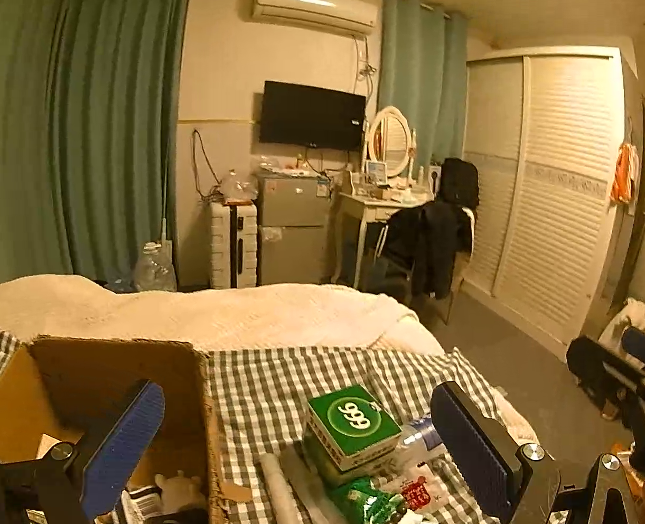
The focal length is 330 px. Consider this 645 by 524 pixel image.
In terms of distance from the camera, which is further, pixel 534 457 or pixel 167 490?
pixel 167 490

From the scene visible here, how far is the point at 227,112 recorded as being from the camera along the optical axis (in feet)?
6.319

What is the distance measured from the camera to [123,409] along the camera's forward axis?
0.245ft

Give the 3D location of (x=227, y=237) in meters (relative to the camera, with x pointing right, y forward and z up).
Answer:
(-0.532, 1.786, 0.144)

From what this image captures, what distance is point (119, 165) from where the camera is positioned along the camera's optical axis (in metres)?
1.803

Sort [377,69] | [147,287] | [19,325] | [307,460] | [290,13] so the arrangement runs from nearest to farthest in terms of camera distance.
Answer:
[307,460] < [19,325] < [147,287] < [290,13] < [377,69]

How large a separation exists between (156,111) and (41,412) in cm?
206.3

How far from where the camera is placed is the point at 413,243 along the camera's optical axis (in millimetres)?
1657

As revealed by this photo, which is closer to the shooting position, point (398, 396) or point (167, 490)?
point (167, 490)

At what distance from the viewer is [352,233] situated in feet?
7.132

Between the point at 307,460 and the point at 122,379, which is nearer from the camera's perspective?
the point at 122,379

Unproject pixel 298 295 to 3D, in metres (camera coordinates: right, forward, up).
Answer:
(-0.052, 0.706, -0.073)

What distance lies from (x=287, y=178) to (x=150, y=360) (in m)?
1.656

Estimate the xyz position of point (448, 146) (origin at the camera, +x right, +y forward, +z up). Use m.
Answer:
(1.074, 2.493, 0.986)

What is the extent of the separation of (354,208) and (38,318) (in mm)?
1891

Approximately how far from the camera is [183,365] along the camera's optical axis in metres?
0.310

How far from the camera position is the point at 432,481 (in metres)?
0.290

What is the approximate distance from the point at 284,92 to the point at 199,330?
73.50 inches

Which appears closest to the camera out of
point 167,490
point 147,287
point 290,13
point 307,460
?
point 167,490

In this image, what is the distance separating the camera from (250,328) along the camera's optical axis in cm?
58.0

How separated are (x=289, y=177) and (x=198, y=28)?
1.271 meters

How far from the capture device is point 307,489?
302 millimetres

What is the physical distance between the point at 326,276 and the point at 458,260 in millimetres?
1070
